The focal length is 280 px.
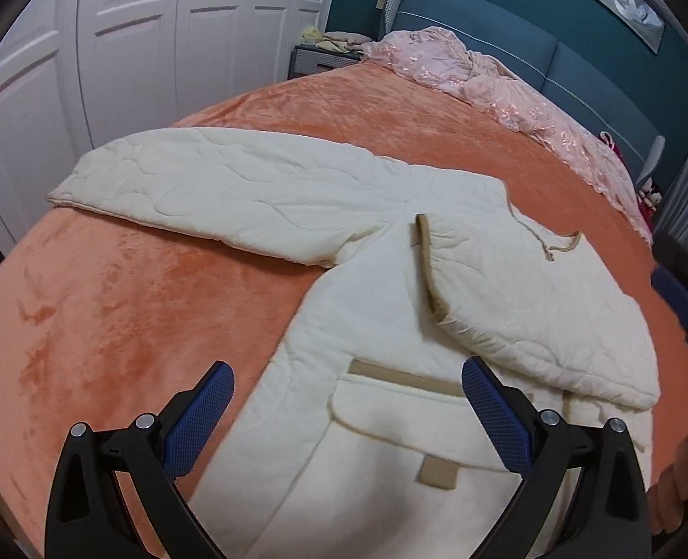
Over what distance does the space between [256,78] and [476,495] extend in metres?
1.63

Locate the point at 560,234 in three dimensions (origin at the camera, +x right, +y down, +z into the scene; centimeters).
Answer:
(37.9, -7.9, 37.9)

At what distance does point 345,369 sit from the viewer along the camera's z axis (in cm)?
16.6

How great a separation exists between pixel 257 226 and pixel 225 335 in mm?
89

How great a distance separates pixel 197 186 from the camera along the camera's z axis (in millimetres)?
224

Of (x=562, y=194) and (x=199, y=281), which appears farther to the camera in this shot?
(x=562, y=194)

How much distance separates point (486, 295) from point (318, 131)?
0.33 meters

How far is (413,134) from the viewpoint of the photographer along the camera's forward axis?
1.516ft

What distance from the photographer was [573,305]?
242 millimetres

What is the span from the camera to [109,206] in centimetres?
19.7

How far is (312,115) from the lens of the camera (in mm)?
415

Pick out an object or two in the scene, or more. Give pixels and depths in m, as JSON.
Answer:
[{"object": "orange bedspread", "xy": [117, 301], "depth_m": 0.158}, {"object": "nightstand", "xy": [318, 59], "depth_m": 1.208}, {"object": "cream quilted jacket", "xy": [382, 301], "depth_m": 0.200}, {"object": "tan-trimmed pocket", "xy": [391, 429], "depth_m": 0.144}]

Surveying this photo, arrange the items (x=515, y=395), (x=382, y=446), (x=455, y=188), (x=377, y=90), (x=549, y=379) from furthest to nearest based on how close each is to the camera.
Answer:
(x=377, y=90), (x=455, y=188), (x=549, y=379), (x=382, y=446), (x=515, y=395)

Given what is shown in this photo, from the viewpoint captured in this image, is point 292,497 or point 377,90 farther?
point 377,90

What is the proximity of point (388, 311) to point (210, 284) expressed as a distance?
5.12 inches

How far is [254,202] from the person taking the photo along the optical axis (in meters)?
0.23

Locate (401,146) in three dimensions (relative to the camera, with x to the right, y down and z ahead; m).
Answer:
(0.091, -0.212, 0.408)

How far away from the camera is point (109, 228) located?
194mm
